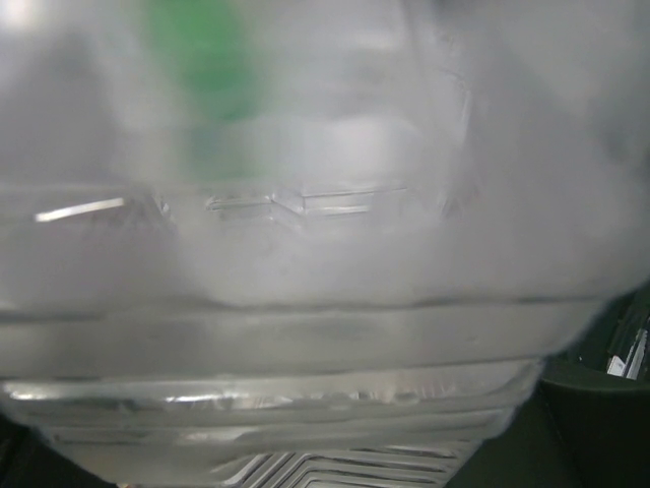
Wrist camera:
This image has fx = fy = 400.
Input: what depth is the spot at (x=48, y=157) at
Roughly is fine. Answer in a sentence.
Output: Looking through the camera, the spot at (x=48, y=157) is about 0.43 m away.
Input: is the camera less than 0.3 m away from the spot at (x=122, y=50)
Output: No.
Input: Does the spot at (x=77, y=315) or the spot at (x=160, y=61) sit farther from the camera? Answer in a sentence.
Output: Of the spot at (x=77, y=315) and the spot at (x=160, y=61), the camera is farther from the spot at (x=160, y=61).
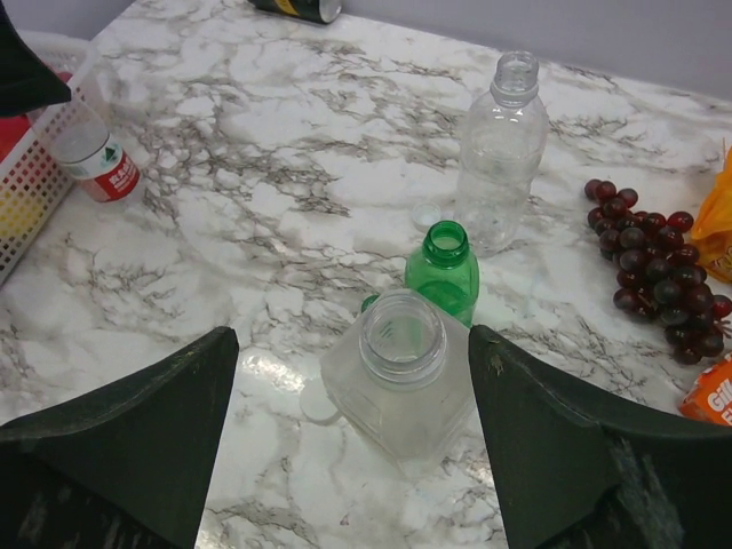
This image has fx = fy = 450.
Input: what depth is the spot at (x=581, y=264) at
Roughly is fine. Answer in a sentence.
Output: Looking through the camera, the spot at (x=581, y=264) is about 0.45 m away.
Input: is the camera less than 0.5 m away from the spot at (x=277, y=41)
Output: No.
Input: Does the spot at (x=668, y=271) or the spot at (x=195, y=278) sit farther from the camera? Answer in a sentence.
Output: Of the spot at (x=668, y=271) and the spot at (x=195, y=278), the camera is farther from the spot at (x=195, y=278).
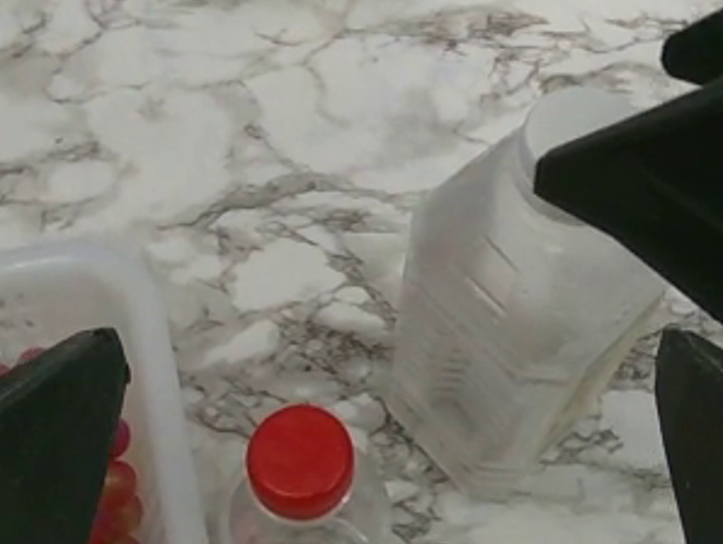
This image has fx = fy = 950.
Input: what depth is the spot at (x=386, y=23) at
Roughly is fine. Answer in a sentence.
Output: Looking through the camera, the spot at (x=386, y=23) is about 0.59 m away.
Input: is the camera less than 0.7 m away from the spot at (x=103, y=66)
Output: Yes.
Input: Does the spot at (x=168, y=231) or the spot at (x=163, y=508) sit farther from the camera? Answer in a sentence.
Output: Of the spot at (x=168, y=231) and the spot at (x=163, y=508), the camera is farther from the spot at (x=168, y=231).
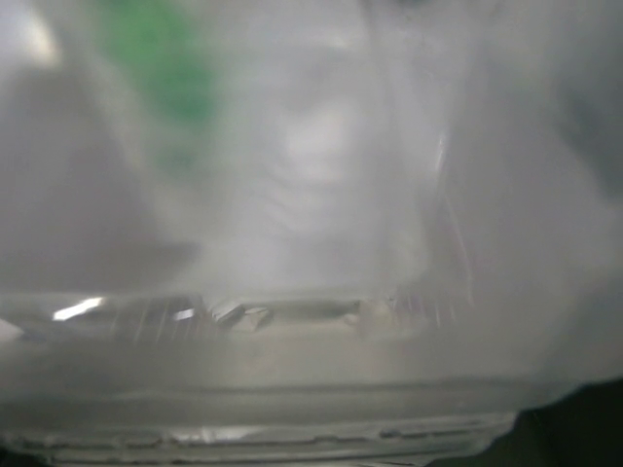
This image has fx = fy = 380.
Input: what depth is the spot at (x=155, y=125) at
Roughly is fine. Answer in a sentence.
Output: Looking through the camera, the spot at (x=155, y=125) is about 0.36 m away.
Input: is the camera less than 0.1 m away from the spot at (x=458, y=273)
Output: No.
